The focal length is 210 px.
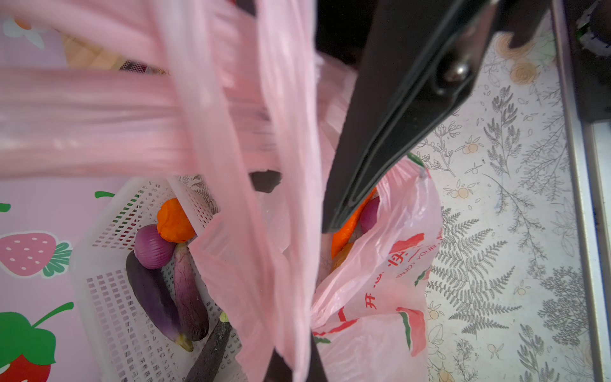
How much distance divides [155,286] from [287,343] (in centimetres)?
41.8

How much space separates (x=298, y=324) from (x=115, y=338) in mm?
435

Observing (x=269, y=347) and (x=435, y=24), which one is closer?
(x=435, y=24)

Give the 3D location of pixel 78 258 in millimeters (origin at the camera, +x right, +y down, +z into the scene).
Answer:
(-376, 93, 368)

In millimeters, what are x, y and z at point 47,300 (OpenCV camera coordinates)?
(-424, 158, 361)

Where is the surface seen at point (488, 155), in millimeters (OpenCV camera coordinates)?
(250, -55, 278)

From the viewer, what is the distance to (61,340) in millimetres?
375

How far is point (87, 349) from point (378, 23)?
0.63 metres

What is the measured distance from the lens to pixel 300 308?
0.08m

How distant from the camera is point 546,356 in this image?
0.24 metres

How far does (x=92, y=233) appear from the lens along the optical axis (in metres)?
0.36

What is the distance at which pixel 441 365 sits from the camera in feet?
0.89

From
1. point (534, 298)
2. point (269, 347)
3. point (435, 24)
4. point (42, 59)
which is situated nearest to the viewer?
point (435, 24)

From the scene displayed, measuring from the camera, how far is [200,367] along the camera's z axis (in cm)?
33.7

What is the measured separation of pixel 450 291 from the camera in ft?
0.91

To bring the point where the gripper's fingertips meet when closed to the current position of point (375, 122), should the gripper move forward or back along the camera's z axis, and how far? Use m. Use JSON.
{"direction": "back", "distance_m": 0.039}

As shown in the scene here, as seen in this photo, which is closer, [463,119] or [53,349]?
[463,119]

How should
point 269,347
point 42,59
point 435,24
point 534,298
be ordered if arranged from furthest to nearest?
point 42,59 → point 534,298 → point 269,347 → point 435,24

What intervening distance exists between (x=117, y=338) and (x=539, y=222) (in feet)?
2.05

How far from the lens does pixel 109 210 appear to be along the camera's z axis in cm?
34.8

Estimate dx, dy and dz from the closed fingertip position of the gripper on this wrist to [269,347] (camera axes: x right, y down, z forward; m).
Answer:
(-0.015, 0.029, 0.030)

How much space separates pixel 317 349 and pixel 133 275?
1.473ft

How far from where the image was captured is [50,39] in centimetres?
37.4

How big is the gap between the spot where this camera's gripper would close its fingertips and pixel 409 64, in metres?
0.10

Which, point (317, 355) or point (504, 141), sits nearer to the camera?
point (317, 355)

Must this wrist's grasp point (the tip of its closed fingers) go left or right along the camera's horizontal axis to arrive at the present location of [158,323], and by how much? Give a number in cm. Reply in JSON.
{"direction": "left", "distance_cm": 24.1}

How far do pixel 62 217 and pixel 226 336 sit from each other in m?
0.36
